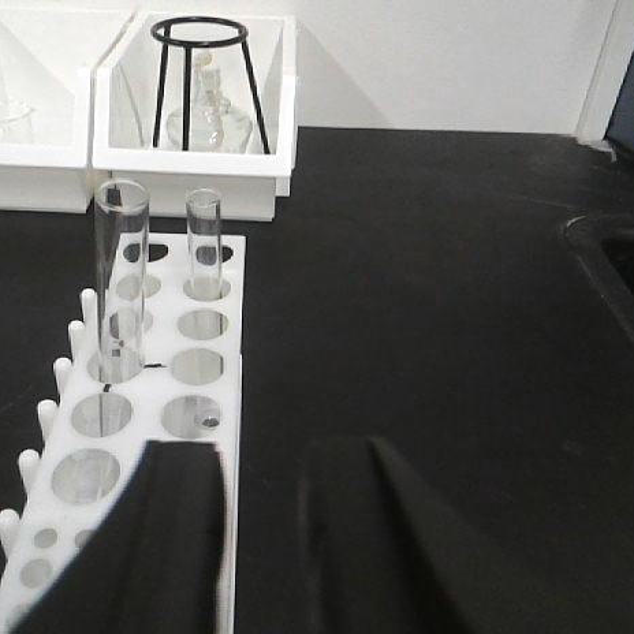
Q: What's the minimum gripper opening that fits around the test tube near x=119, y=198?
A: roughly 17 mm
